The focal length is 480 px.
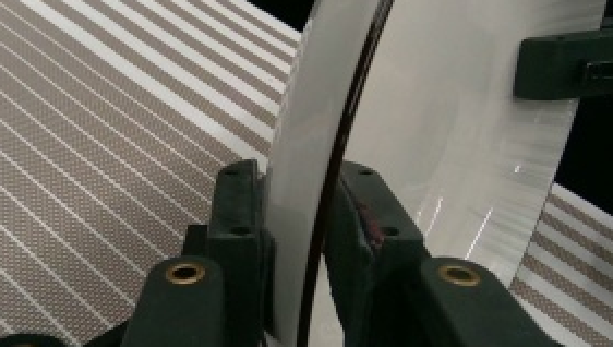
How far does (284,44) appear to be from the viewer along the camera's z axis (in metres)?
0.35

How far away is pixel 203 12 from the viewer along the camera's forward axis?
1.138 feet

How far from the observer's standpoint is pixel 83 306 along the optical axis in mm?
177

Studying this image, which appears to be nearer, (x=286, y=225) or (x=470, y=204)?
(x=286, y=225)

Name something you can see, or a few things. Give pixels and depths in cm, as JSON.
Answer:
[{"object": "plate", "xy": [459, 114], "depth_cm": 20.6}]

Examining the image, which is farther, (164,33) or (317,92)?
(164,33)

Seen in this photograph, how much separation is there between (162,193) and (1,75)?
11.7cm

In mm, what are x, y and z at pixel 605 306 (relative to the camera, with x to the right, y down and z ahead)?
(159, 72, 273)

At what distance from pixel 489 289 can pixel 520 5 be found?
5.96 inches

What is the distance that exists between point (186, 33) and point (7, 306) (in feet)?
0.70

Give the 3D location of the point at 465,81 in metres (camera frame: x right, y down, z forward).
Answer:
(0.063, -0.037, 0.199)

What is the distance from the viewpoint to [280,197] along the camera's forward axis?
8.4 cm

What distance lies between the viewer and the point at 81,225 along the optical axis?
19.9 centimetres

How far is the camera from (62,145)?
0.22 meters

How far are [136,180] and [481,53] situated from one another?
0.531ft

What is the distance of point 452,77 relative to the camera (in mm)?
195

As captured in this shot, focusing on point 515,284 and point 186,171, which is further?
point 515,284

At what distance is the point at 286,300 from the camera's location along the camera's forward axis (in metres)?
0.08
